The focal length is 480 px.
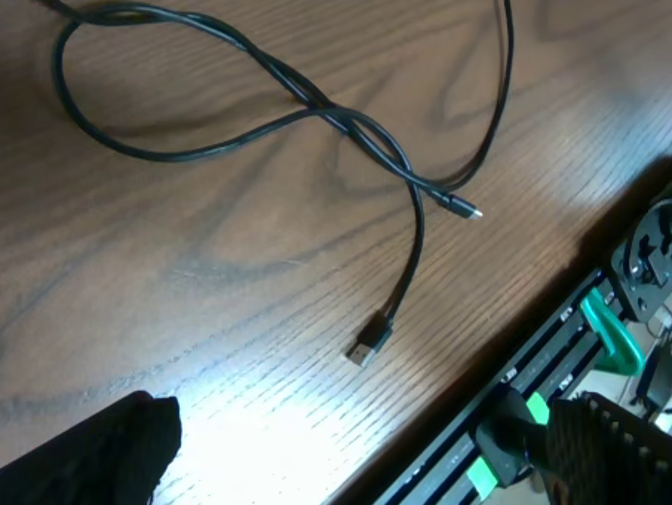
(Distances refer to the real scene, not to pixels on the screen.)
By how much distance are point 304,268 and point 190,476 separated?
12.7cm

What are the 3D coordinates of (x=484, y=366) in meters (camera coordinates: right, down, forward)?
(0.107, 0.082, 0.341)

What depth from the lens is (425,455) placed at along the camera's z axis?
294 mm

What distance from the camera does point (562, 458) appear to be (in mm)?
99

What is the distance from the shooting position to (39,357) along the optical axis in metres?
0.236

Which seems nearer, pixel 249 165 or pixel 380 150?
pixel 249 165

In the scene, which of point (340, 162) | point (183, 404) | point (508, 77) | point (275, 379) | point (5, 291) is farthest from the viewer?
point (508, 77)

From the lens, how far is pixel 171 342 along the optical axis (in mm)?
259

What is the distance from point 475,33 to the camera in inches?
14.01

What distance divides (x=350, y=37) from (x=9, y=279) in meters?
0.236

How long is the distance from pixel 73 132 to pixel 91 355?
111mm

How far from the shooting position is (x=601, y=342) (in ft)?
1.195

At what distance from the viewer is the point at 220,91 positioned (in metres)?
0.277

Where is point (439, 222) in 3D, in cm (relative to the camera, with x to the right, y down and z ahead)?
(7.3, -2.1, 33.3)

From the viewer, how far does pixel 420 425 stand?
1.039 feet

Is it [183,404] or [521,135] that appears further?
[521,135]

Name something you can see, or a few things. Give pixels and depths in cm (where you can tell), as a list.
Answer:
- plug (364,346): 30.0 cm
- cable (319,109)

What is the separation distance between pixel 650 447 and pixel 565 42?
41.5 centimetres
